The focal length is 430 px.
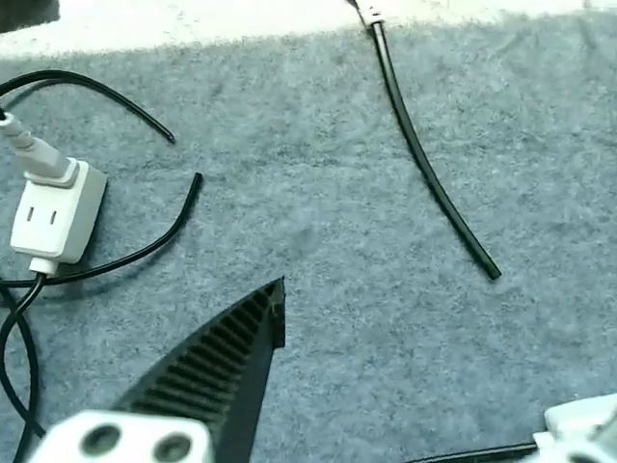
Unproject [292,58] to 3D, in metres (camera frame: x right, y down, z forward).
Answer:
(-0.008, -0.086, 0.216)

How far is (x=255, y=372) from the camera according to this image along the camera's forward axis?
0.346ft

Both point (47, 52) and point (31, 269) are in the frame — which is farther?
point (47, 52)

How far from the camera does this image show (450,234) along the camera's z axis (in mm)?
200

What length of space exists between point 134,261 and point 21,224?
5.2 cm

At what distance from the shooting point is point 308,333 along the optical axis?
0.206 meters

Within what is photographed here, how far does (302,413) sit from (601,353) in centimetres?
13.4

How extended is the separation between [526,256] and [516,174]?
3.7 centimetres

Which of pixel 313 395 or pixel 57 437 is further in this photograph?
pixel 313 395

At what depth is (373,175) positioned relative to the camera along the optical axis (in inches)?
8.14

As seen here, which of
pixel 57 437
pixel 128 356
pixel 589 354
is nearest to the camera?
pixel 57 437

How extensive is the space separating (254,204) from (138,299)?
77mm

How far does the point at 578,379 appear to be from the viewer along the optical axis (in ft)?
0.619

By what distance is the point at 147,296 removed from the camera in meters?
0.220

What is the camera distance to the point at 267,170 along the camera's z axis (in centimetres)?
21.4

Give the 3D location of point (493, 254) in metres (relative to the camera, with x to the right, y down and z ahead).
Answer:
(0.083, 0.010, 0.197)

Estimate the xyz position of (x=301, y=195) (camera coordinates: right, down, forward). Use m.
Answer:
(-0.003, -0.018, 0.211)

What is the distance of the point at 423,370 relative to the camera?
0.198 meters

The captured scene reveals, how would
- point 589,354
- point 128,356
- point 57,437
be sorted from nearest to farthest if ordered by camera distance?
point 57,437 → point 589,354 → point 128,356

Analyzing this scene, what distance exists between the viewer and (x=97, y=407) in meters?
0.220

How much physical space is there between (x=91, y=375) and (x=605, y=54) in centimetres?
28.9

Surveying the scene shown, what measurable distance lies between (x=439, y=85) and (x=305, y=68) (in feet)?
0.212

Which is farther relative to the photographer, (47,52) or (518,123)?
(47,52)
